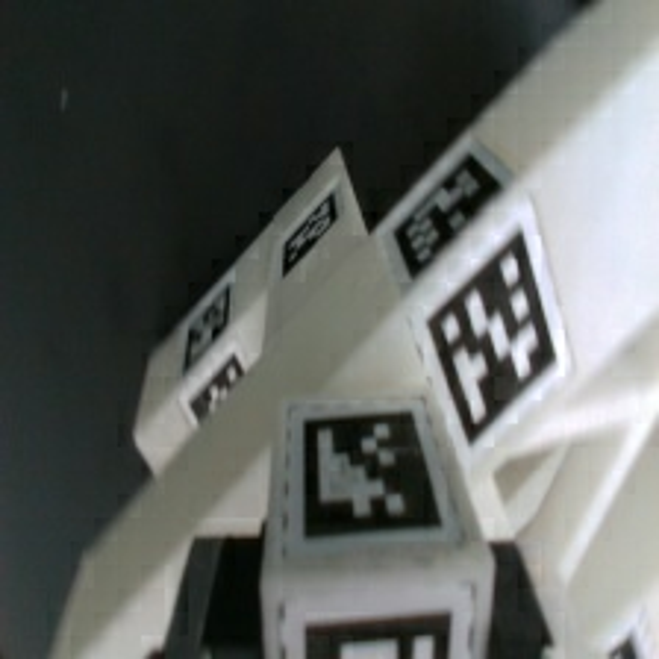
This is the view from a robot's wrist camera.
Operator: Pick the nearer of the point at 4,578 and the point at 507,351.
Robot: Going with the point at 507,351.
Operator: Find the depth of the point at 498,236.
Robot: Depth: 0.09m.
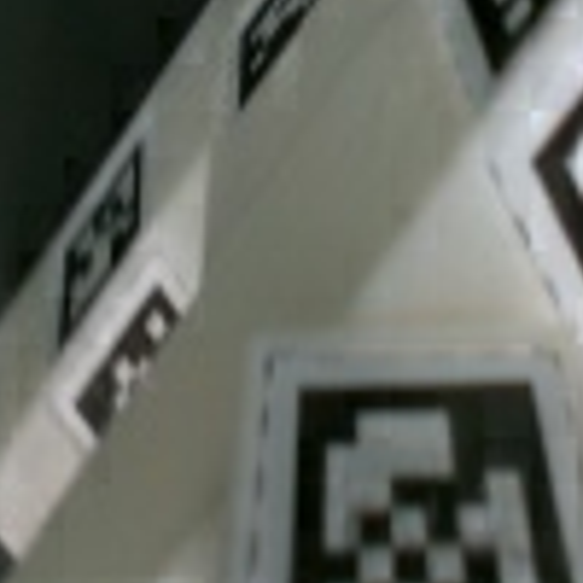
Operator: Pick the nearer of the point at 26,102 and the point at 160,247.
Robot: Going with the point at 160,247.
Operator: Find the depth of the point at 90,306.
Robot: Depth: 0.16m.
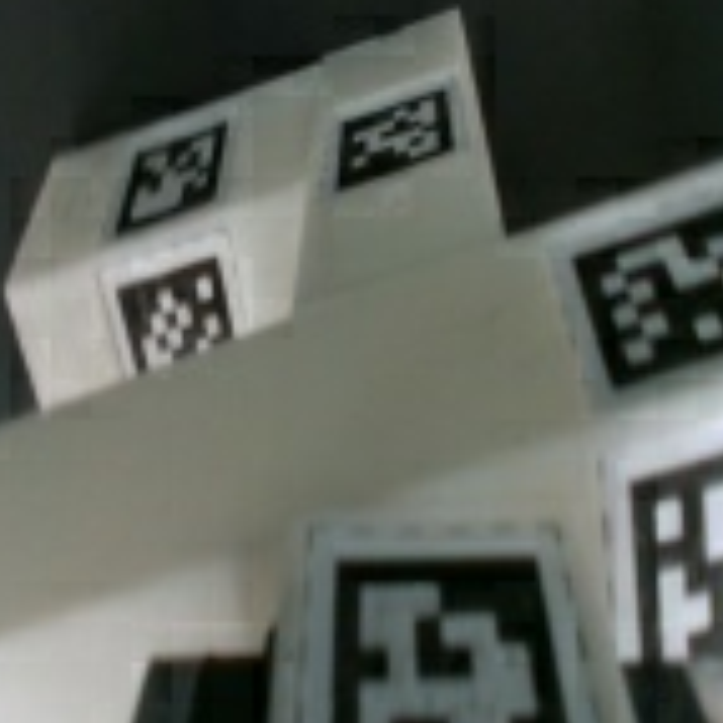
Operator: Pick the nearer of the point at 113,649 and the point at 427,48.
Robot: Going with the point at 113,649.
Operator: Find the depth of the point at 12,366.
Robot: Depth: 0.19m.
